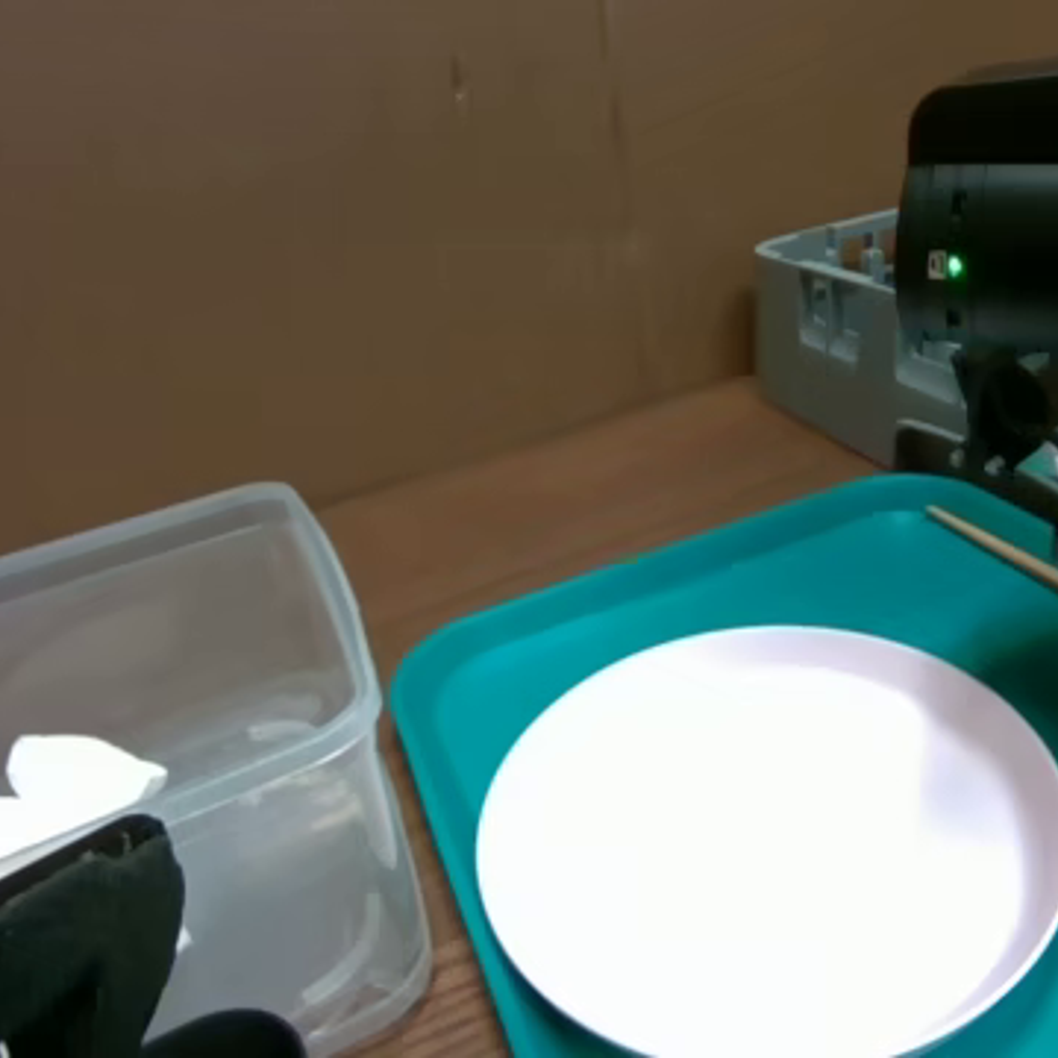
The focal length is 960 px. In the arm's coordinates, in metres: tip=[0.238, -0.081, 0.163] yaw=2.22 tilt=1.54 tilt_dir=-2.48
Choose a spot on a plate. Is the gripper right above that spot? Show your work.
Plate: pixel (777, 836)
Going straight down, the gripper lands: below the image
Offset right in the image ≈ 0.025 m
Offset up in the image ≈ 0.162 m
Image right, in the arm's axes = (cos(yaw), sin(yaw)) = (cos(2.22), sin(2.22)) = (-0.605, 0.797)
Image up, in the arm's axes = (-sin(yaw), cos(yaw)) = (-0.797, -0.605)
Move = offset right * image right + offset up * image up = 0.025 * (-0.605, 0.797) + 0.162 * (-0.797, -0.605) = (-0.144, -0.078) m
Target = tip + move = (0.238, -0.081) + (-0.144, -0.078) = (0.094, -0.159) m
Length of the move = sqrt((-0.144)^2 + (-0.078)^2) = 0.164 m
Lined up (within 0.02 m)? 0.164 >= 0.02, so no
